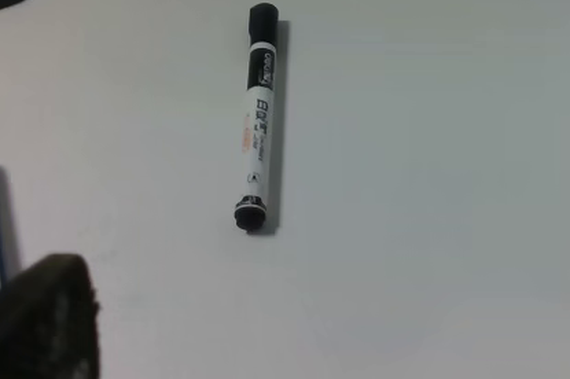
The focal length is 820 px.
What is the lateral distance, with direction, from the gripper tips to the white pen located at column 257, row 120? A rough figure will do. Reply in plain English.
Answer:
Close to 7 centimetres to the left.
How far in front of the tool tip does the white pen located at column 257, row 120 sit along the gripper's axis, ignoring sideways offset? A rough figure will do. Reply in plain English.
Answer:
29 centimetres ahead.
